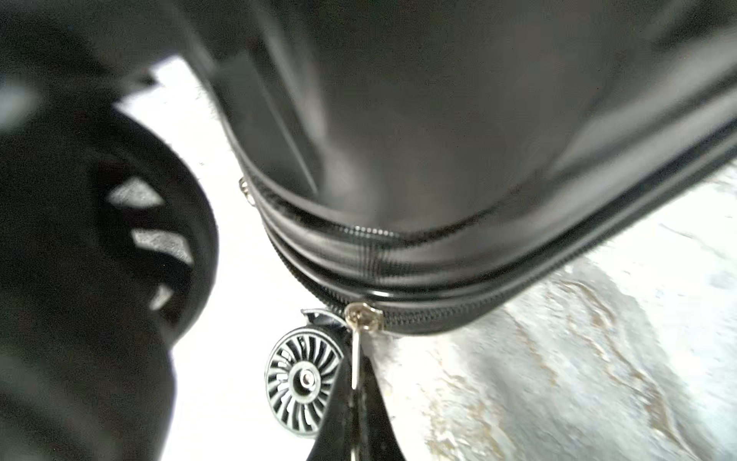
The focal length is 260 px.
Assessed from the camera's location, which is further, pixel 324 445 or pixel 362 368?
pixel 362 368

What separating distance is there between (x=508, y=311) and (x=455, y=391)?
60 millimetres

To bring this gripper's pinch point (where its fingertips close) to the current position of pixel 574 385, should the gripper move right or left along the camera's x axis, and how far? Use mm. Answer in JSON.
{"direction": "right", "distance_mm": 125}

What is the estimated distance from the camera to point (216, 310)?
0.214 m

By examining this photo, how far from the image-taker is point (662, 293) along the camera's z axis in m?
0.161

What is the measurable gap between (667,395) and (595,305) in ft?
0.163

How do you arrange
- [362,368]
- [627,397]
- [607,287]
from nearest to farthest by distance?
[362,368], [627,397], [607,287]

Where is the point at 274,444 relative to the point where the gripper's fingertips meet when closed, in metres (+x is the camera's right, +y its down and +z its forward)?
(-0.056, 0.080, 0.072)

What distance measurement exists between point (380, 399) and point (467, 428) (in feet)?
0.387

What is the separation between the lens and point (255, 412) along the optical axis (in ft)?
0.581

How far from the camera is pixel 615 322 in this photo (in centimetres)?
16.0

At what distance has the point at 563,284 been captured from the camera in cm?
17.3

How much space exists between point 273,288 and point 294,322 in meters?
0.033

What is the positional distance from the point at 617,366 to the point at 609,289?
4.3 cm

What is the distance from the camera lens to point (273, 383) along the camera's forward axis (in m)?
0.169

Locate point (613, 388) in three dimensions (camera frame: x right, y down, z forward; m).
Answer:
(0.145, 0.085, 0.147)

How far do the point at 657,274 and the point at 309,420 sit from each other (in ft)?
0.781

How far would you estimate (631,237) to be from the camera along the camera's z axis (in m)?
0.177

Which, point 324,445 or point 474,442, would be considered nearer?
point 324,445

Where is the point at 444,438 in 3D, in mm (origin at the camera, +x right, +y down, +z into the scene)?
(50, 116, 153)

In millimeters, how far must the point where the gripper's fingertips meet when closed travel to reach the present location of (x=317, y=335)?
86

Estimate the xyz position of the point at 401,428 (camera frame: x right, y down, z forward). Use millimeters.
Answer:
(25, 115, 159)

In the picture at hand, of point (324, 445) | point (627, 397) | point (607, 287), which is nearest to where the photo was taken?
point (324, 445)

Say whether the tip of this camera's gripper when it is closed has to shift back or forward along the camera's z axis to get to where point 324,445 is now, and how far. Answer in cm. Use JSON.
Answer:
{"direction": "back", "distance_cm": 3.7}

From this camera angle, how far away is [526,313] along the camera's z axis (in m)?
0.170

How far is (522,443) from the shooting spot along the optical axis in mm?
145

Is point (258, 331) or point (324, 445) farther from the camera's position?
point (258, 331)
